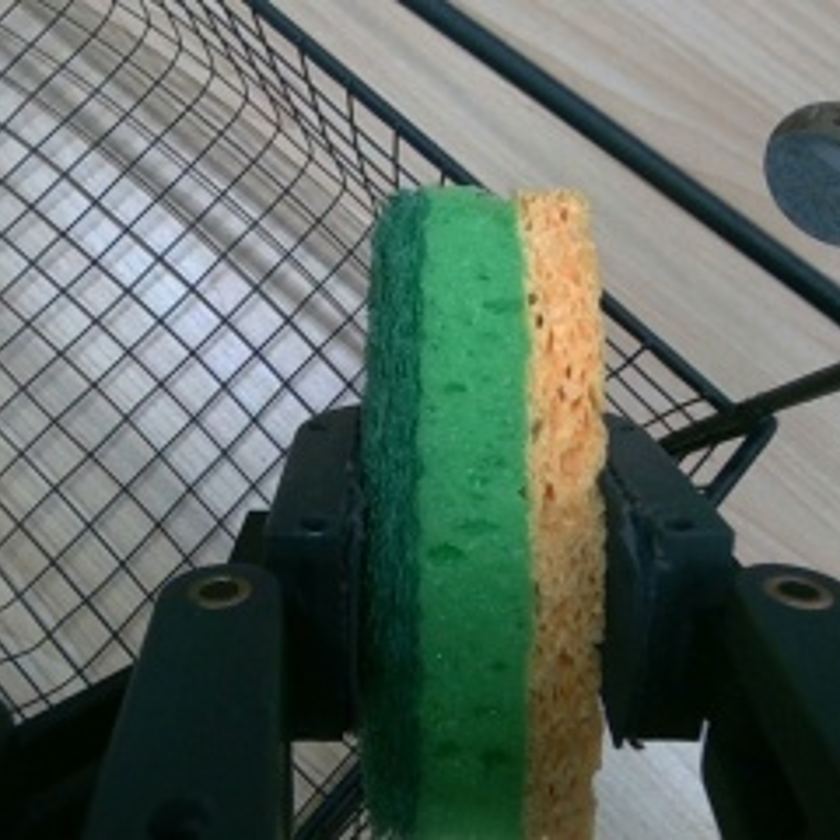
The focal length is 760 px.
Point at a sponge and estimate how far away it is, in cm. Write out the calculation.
Position in the image: (481, 411)
Edge pixels: (369, 512), (600, 512)
Apparent span = 600 − 369 = 231 px
Actual span ≈ 2.4 cm
Depth = focal length × actual span ÷ apparent span = 760 × 2.4 ÷ 231 = 7.9 cm
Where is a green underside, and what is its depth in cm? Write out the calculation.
Position in the image: (449, 337)
Edge pixels: (372, 512), (526, 512)
Apparent span = 526 − 372 = 154 px
Actual span ≈ 1.6 cm
Depth = focal length × actual span ÷ apparent span = 760 × 1.6 ÷ 154 = 7.9 cm
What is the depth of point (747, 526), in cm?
20.6
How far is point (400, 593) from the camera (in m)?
0.077
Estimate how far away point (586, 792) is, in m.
0.079
